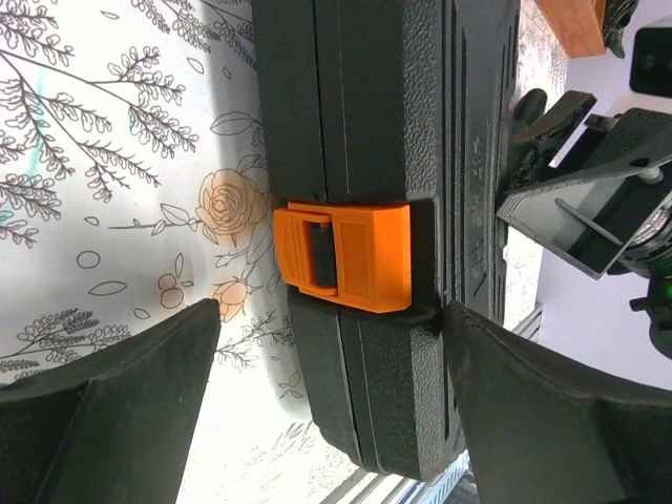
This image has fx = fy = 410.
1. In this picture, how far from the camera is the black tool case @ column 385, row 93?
The black tool case @ column 385, row 93 sits about 12.7 centimetres away.
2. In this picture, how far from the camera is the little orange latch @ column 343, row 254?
The little orange latch @ column 343, row 254 sits about 14.3 centimetres away.
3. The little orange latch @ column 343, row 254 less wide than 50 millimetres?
Yes
